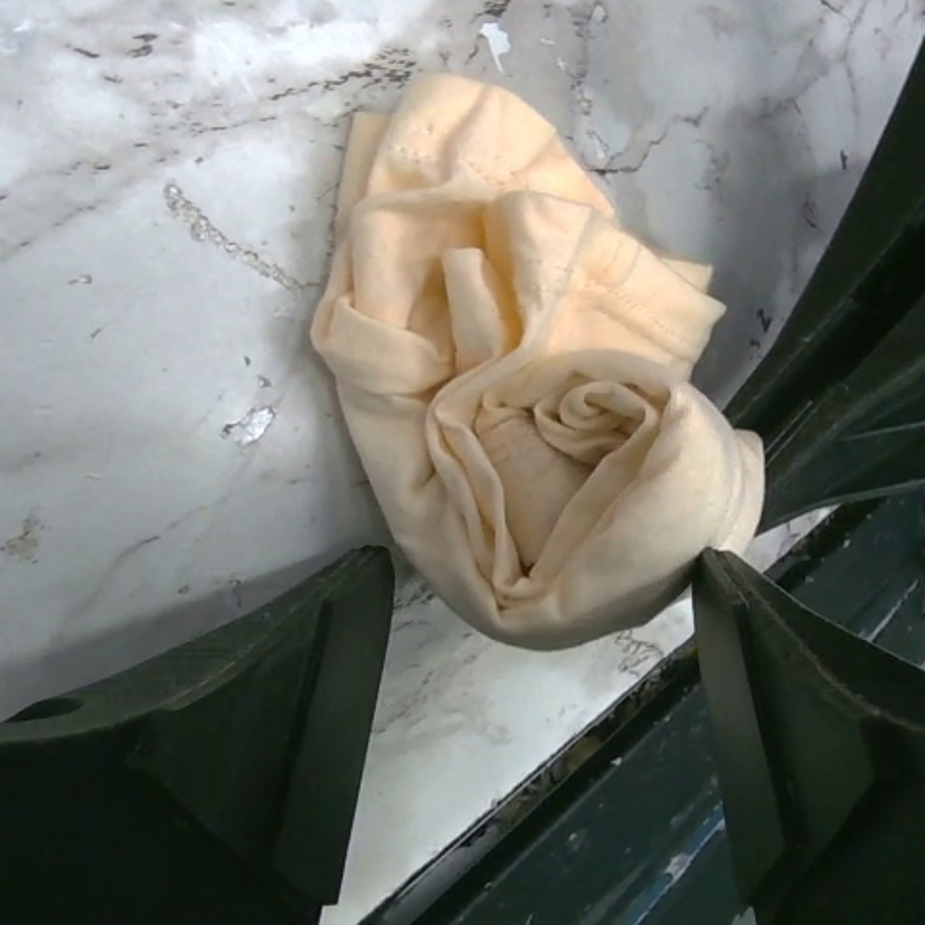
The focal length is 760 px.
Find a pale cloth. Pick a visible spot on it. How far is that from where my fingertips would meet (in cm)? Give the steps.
Where the fingertips would meet: at (540, 567), depth ≈ 14.9 cm
Pale cloth: at (511, 347), depth ≈ 14.0 cm
Ahead = object depth − fingertip depth = 14.0 − 14.9 = -0.9 cm
Right of the fingertips ≈ -0.5 cm
Down from the fingertips ≈ -4.2 cm
Straight-line distance = √(ahead² + right² + down²) = √((-0.9)² + (-0.5)² + (-4.2)²) = 4.3 cm
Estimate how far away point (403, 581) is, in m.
0.161
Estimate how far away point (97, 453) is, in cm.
11.5
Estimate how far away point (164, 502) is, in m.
0.123
